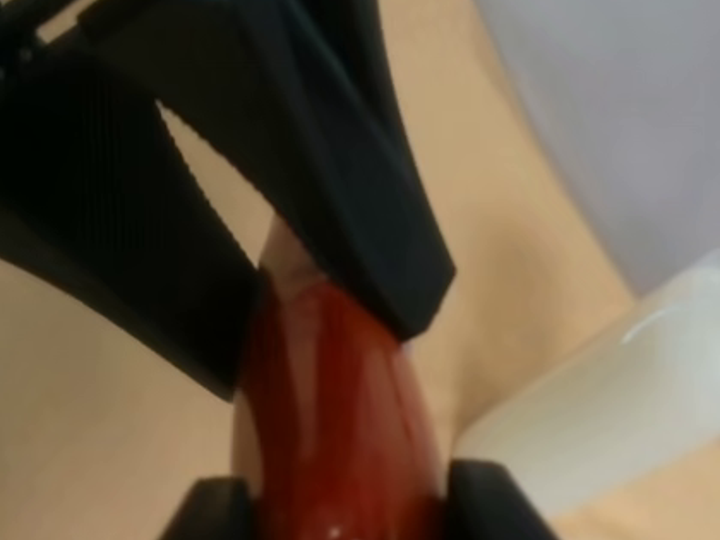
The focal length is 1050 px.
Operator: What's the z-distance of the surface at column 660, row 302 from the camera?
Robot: about 0.281 metres
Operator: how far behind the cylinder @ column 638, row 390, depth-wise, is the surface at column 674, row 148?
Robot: about 0.153 metres
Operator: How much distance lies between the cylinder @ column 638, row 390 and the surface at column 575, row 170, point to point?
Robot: about 0.216 metres
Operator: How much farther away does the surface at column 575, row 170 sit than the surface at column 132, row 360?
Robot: about 0.112 metres
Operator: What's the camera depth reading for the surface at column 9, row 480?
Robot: about 0.340 metres
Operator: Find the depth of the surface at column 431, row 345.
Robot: about 0.415 metres
